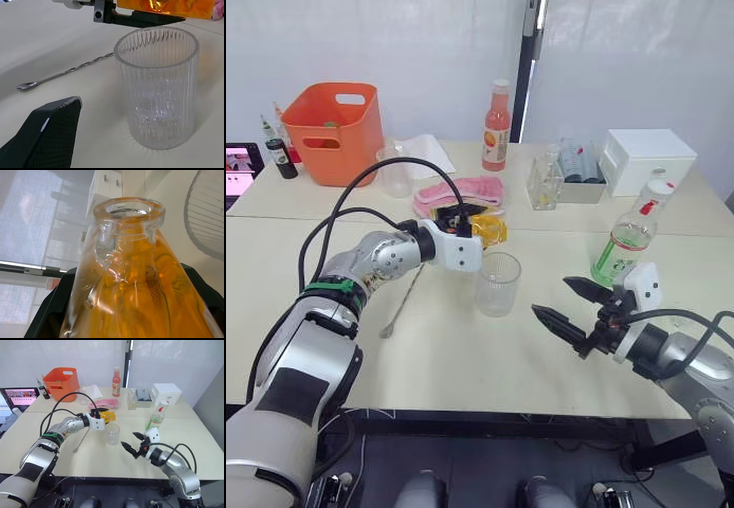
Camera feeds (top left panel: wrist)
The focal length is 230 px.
checking depth order, the surface at (123, 140) or the surface at (8, 71) nearer the camera? Reply in plain English. Should be the surface at (123, 140).
Is the surface at (135, 145) less than 10 cm out from the lens? Write 1 for yes and 0 for no. 0
What's the depth of the surface at (195, 163) in this frame? Reply in plain English. Close to 19.6 cm.
Work out how far the surface at (119, 137) is from the camera's viewpoint. Reply in plain English. The camera is 23.5 cm from the surface at (119, 137).
